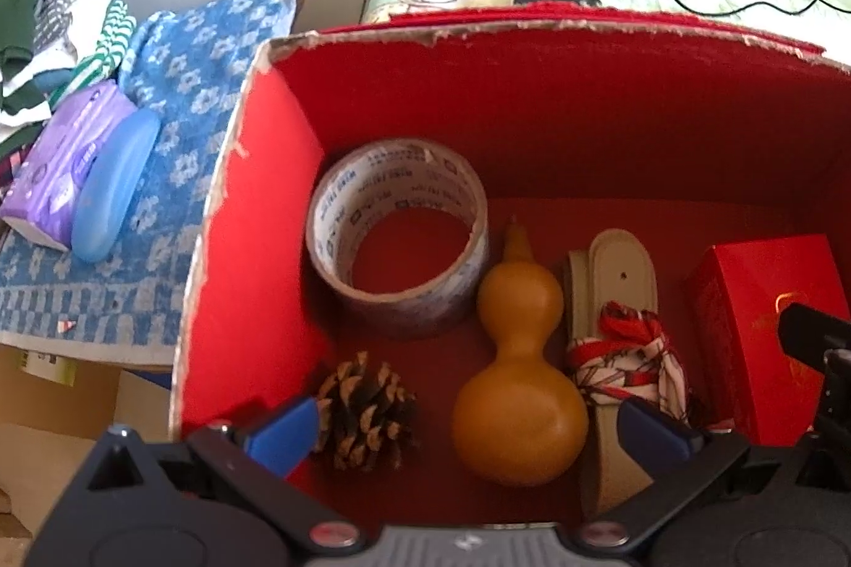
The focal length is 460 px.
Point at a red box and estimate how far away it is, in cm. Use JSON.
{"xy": [741, 288], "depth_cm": 19.3}
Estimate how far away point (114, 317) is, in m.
0.284
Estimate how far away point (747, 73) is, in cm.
15.4
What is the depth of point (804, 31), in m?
0.322
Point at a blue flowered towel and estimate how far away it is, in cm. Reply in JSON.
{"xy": [112, 310], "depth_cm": 28.6}
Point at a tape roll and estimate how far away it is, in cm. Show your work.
Position in the image: (384, 176)
Opposite edges: (397, 139), (397, 336)
Span in pixels = 336 − 139 = 197 px
Actual span ≈ 9.6 cm
Distance = focal length × actual span / span in pixels = 460 × 9.6 / 197 = 22.4 cm
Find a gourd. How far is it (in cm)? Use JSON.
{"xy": [521, 419], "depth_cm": 17.3}
